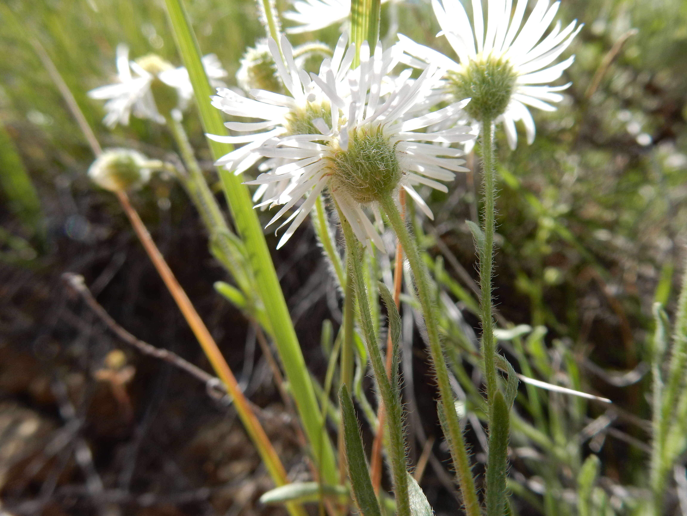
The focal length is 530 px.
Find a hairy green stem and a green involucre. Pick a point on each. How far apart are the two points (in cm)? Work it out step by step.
Hairy green stem: at (489, 259), depth ≈ 7.2 cm
Green involucre: at (367, 166), depth ≈ 6.8 cm
Gap in the image plane ≈ 2.0 cm
Depth gap = 7.2 - 6.8 = 0.4 cm
Straight-line distance = √(gap in the image plane² + depth gap²) = √(2.0² + 0.4²) = 2.0 cm
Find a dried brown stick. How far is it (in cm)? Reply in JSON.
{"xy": [129, 337], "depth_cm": 12.2}
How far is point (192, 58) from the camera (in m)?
0.093
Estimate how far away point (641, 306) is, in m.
0.168
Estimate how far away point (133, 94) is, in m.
0.145
